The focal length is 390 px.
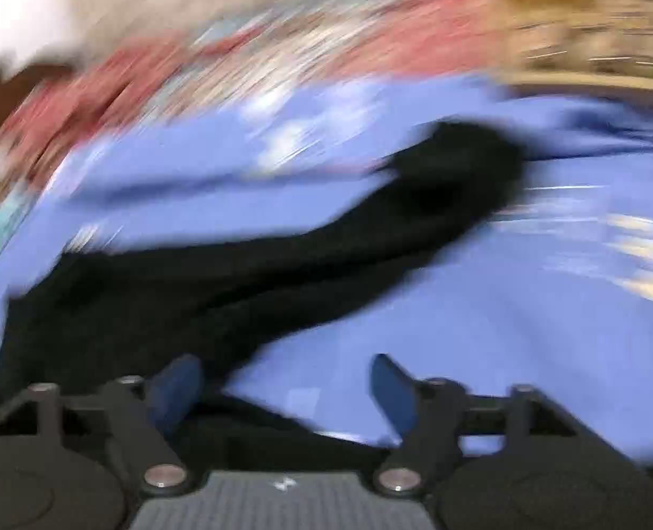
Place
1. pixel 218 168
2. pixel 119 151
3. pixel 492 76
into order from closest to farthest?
pixel 492 76, pixel 218 168, pixel 119 151

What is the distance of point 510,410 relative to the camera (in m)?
0.08

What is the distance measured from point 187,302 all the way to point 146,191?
393 millimetres

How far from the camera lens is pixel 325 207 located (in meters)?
0.42

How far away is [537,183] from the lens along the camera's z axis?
0.35 meters

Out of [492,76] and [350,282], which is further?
[492,76]

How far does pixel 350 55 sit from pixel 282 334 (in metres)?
0.49

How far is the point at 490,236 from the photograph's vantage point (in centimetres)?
30.9

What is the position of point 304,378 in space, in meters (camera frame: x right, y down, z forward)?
(-0.013, 0.073, 0.250)

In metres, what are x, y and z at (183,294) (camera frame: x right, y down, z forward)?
(-0.114, 0.023, 0.303)

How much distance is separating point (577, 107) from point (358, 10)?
0.66 m

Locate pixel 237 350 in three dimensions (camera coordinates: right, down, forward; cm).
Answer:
(-6.4, 6.3, 28.0)

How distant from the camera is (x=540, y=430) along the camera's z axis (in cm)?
7.6

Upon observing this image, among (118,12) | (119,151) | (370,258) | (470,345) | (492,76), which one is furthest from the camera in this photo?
(118,12)

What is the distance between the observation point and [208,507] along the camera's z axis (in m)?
0.05

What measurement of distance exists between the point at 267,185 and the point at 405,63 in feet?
0.92

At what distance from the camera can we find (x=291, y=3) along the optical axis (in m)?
1.10

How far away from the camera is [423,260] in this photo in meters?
0.29

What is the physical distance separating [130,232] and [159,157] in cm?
18.6

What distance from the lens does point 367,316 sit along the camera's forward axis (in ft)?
0.92

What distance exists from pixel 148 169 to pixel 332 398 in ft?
1.80

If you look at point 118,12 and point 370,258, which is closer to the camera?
point 370,258

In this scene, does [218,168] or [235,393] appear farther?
[218,168]
